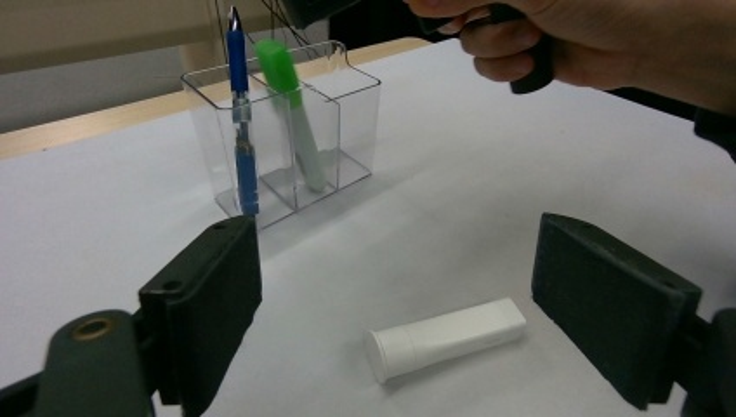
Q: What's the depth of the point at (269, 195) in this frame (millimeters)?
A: About 268mm.
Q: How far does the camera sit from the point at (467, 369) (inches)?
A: About 8.3in.
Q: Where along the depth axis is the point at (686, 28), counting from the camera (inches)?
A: About 7.5in.
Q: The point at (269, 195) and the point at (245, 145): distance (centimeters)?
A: About 4.7cm.
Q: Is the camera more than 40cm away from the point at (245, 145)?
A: No.
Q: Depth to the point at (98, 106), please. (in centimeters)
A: About 174.5cm.
